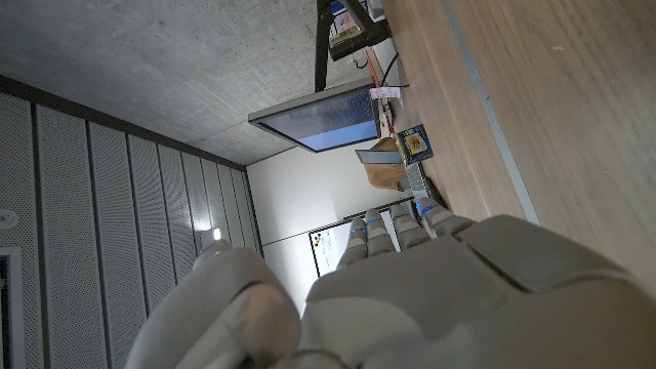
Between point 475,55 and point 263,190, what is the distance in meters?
2.467

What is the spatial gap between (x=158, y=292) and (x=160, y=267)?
0.463 ft

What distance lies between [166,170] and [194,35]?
0.959m

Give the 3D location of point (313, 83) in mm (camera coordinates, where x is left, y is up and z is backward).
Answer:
(117, 759, -1667)

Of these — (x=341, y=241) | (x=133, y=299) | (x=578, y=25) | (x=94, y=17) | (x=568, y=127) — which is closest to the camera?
(x=578, y=25)

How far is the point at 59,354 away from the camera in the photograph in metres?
0.944

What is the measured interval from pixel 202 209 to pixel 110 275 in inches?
30.21

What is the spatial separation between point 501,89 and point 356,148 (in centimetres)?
213.8

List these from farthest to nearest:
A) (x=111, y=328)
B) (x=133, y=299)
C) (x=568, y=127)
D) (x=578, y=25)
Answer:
(x=133, y=299)
(x=111, y=328)
(x=568, y=127)
(x=578, y=25)

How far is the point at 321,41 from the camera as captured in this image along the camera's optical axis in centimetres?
80.8

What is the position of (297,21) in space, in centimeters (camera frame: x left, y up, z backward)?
(16.3, 83.9, -118.5)

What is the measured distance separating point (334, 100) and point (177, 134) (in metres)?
1.657

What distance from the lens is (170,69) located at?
1227mm

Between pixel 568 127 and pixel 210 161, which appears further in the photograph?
pixel 210 161

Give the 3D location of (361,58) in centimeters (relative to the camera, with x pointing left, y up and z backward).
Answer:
(-18.5, 72.3, -130.4)

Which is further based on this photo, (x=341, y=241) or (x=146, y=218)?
(x=341, y=241)

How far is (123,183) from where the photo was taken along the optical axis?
1.367 m

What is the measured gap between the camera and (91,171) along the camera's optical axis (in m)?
1.231

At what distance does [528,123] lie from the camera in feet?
0.669

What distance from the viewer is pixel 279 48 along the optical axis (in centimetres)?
130.5

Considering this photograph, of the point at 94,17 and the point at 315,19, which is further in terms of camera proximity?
the point at 315,19

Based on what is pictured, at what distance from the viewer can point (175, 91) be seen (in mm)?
1375

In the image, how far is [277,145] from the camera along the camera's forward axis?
2.399 metres
